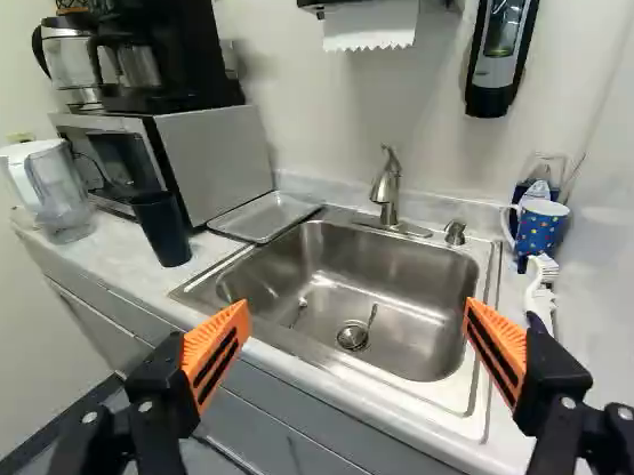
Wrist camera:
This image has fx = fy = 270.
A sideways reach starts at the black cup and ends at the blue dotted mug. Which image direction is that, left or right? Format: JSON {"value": "right"}
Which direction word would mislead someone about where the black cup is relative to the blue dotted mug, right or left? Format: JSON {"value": "right"}
